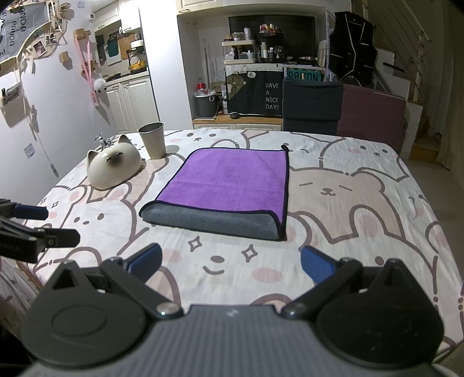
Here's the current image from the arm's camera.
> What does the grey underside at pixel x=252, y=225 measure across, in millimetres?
45 mm
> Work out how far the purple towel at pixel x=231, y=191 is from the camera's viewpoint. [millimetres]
488 mm
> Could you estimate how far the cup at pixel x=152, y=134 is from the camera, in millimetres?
583 mm
